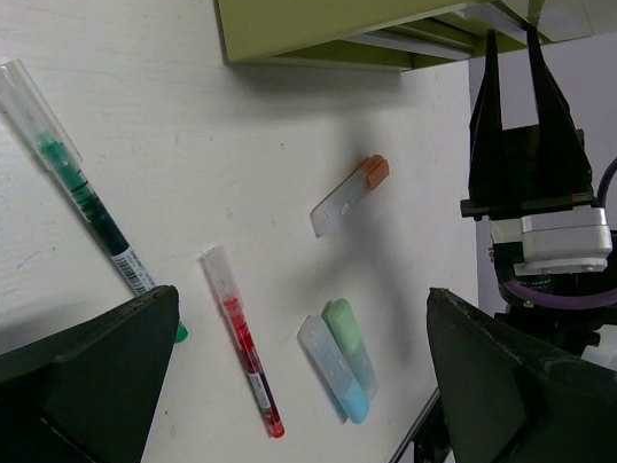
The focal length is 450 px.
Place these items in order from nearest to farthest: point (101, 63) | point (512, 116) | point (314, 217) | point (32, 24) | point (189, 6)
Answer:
point (32, 24)
point (101, 63)
point (189, 6)
point (314, 217)
point (512, 116)

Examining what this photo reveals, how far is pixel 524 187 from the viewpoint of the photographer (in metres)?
0.29

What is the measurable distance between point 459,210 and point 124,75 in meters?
0.56

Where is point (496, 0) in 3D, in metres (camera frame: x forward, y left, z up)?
(0.193, -0.080, 0.099)

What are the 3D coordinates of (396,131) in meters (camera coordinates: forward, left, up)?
(0.472, -0.092, 0.105)

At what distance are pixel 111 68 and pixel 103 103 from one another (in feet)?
0.06

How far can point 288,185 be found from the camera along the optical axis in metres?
0.32

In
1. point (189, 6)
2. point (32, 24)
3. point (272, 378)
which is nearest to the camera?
point (32, 24)

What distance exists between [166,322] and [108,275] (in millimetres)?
79

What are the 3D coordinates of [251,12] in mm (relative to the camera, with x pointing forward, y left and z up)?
(242, 30, 116)

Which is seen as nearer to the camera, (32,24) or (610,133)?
(32,24)

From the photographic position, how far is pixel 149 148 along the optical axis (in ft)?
0.72

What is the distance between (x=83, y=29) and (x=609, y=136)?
0.73 meters

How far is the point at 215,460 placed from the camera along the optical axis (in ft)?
0.84

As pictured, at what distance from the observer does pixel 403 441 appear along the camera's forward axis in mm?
507

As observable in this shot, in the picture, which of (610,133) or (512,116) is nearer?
(610,133)

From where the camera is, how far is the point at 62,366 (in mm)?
84

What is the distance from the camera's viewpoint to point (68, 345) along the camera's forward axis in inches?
3.66

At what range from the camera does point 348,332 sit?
1.173 ft

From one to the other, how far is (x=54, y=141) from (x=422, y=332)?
47.1cm

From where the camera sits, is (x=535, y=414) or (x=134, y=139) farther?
(x=134, y=139)

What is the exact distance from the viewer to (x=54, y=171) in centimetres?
17.8

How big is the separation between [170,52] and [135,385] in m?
0.17
